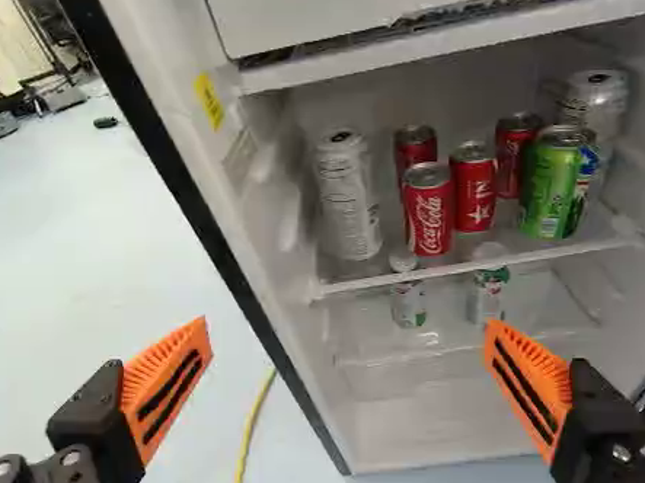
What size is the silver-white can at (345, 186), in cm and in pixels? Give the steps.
Physical span ≈ 15.6 cm
Endpoints: (337, 130), (356, 259)
Apparent span = √((356 − 337)² + (259 − 130)²) = 130 px
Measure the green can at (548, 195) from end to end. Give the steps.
Physical span ≈ 11.6 cm
Endpoints: (541, 237), (559, 134)
Apparent span = √((559 − 541)² + (237 − 134)²) = 105 px
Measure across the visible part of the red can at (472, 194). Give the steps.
Physical span ≈ 11.1 cm
Endpoints: (472, 141), (472, 232)
Apparent span = 232 − 141 = 91 px
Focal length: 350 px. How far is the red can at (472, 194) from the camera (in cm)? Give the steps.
Depth = focal length × physical span ÷ apparent span = 350 × 11.1 ÷ 91 = 42.7 cm
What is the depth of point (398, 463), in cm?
60.5
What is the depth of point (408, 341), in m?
0.562
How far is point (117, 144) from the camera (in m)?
2.365
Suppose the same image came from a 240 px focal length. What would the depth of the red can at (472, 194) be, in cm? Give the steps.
Depth = focal length × physical span ÷ apparent span = 240 × 11.1 ÷ 91 = 29.3 cm
